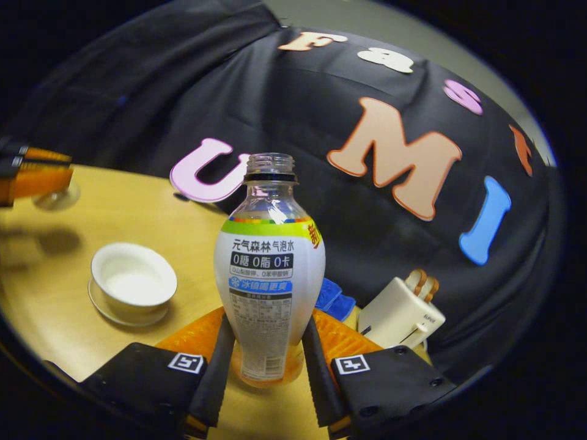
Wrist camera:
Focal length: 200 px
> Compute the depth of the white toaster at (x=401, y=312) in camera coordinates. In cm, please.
29.1cm from the camera.
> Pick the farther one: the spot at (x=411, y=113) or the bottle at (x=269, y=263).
The spot at (x=411, y=113) sits farther back.
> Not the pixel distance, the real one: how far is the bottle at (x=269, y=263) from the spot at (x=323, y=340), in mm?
It's about 64mm.
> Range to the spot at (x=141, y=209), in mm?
The camera is 338mm from the spot at (x=141, y=209).
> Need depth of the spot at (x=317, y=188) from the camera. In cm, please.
Estimated at 61.8cm.
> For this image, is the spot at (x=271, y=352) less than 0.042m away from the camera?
No
